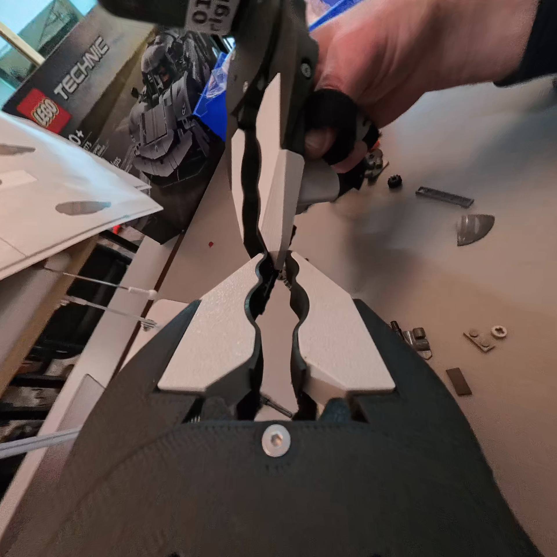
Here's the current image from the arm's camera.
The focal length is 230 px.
The distance from the camera to point x=52, y=345 is ninety-four centimetres.
In this photo, of point x=90, y=27 and point x=515, y=241, the more distant one is point x=90, y=27.
Between point x=245, y=158 and point x=115, y=253, the nearer to the camera turns out to be point x=245, y=158.
